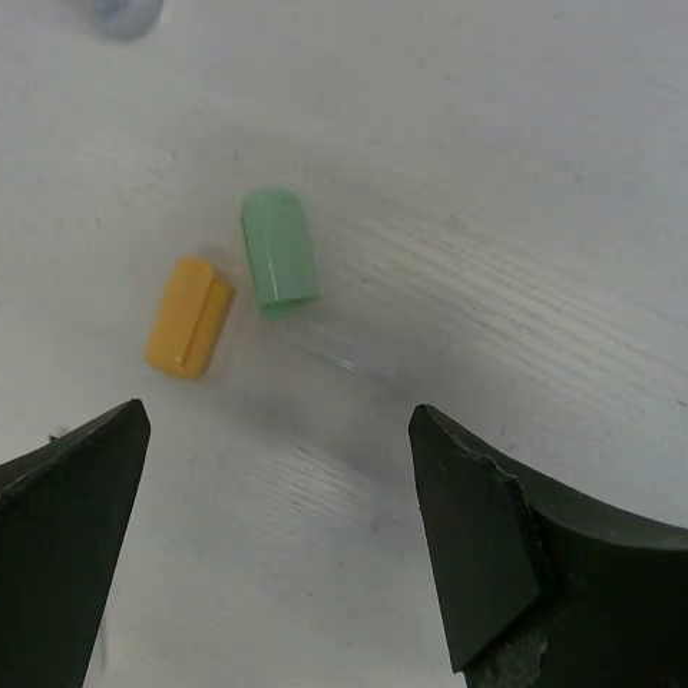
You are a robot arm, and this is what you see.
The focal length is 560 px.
Question: State whether the yellow marker at (x=197, y=294) appears left or right of the gripper.
Answer: Left.

Question: Forward gap along the approach axis between gripper tips and the green cap, in centimetres? Roughly is fine.
Answer: Looks like 7 cm.

Question: How far must I push the gripper forward so the fingertips line up with the yellow marker at (x=197, y=294), in centimetres? Roughly is fine.
Answer: Estimated 6 cm.

